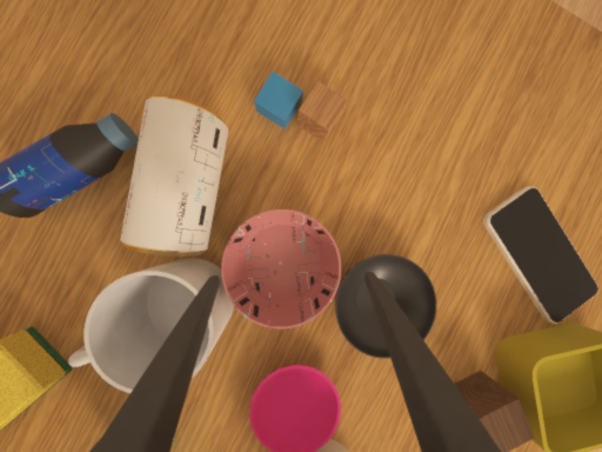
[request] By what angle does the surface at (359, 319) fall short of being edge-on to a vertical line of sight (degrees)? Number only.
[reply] 61
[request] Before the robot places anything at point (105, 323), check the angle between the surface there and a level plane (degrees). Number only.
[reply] 90
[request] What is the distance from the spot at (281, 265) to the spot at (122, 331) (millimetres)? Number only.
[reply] 146
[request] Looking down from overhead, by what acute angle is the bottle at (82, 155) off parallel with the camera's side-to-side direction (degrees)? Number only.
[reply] 32
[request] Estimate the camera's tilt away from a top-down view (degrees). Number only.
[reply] 4
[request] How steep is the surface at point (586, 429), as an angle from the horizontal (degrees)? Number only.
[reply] 90
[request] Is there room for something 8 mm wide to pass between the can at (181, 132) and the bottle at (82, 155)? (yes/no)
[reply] yes
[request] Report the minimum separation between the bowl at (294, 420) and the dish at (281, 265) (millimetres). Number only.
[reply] 48
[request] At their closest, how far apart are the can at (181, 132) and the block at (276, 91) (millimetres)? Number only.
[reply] 36
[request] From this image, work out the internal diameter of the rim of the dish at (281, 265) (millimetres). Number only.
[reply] 102
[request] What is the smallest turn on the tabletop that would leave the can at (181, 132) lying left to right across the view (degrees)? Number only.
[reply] 80
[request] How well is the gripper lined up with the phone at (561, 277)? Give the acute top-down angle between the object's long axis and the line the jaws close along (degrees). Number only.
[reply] 57
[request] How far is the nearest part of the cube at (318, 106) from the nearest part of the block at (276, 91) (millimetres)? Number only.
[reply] 8
